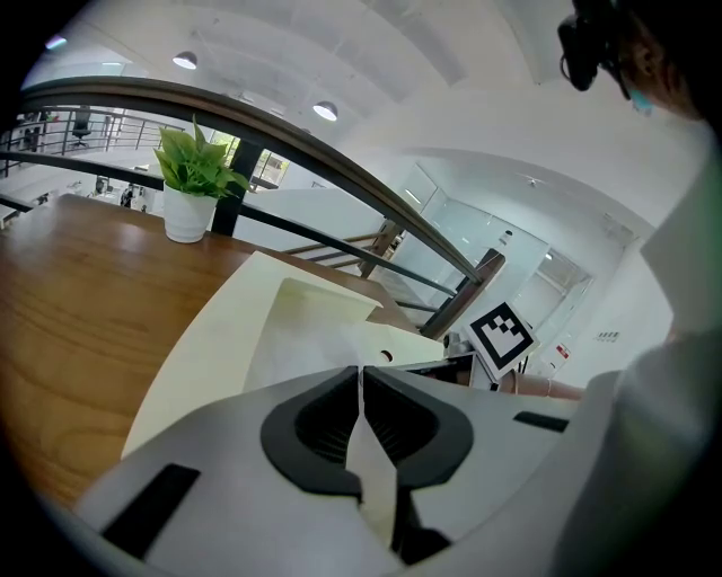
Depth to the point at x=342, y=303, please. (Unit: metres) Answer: 0.31 m.
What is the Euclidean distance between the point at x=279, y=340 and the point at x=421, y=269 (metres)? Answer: 3.55 m.
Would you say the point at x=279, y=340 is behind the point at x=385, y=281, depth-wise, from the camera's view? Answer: Nope.
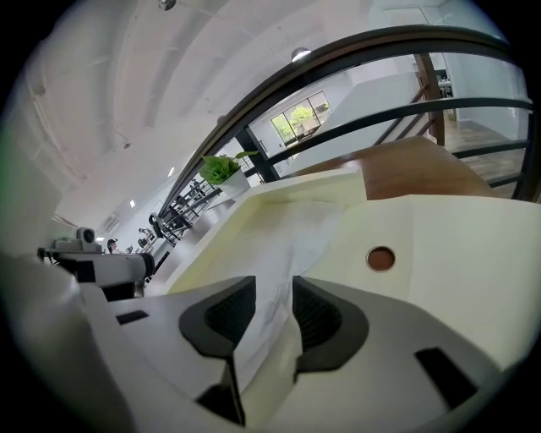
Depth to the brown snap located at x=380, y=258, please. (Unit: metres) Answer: 0.10 m.
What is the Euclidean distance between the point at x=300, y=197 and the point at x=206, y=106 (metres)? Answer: 5.70 m.
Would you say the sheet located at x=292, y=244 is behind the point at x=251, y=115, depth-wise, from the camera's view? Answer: Nope.
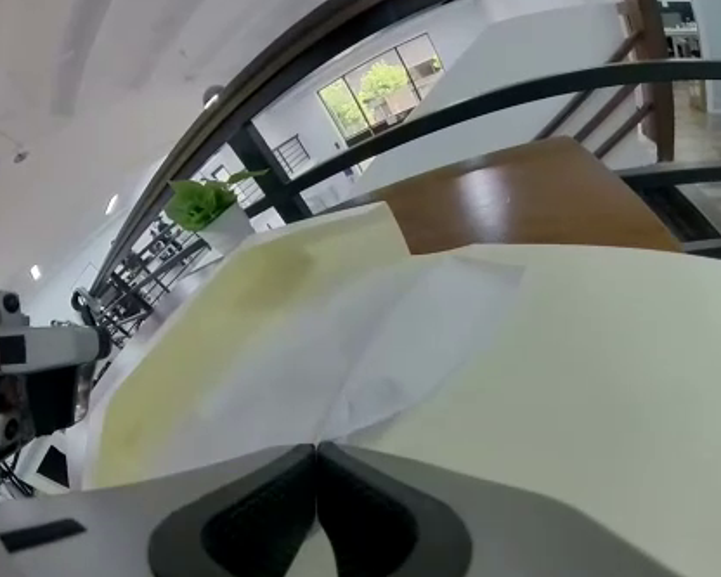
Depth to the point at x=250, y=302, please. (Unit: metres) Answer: 0.29 m.
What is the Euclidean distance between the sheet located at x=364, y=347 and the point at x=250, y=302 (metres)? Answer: 0.17 m.
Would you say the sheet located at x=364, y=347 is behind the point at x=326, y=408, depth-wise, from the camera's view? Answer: Yep.
